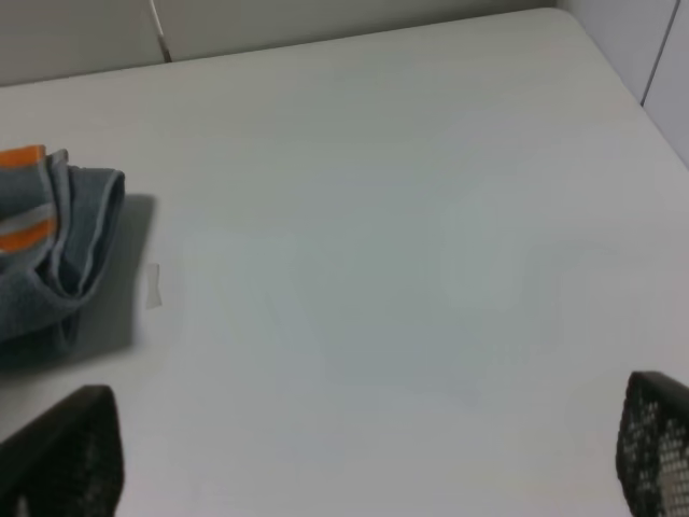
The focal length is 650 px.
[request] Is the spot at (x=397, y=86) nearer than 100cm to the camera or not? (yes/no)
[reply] yes
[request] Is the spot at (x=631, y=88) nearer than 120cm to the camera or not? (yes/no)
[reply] yes
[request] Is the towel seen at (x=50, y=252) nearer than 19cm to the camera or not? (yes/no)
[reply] no
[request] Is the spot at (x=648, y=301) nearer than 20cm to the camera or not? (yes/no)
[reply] no
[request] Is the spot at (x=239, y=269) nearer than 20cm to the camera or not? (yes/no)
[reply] no
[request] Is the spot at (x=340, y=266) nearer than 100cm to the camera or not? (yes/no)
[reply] yes
